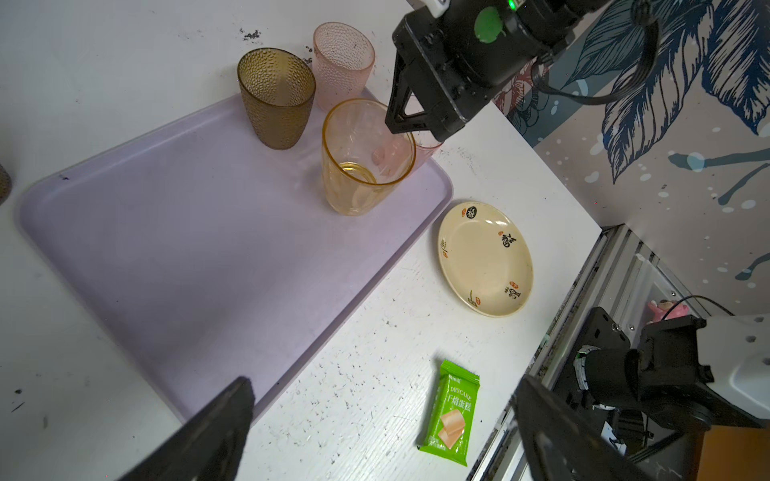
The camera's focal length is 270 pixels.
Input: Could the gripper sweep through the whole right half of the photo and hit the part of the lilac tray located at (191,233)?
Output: No.
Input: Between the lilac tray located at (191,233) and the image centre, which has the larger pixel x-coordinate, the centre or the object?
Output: The centre.
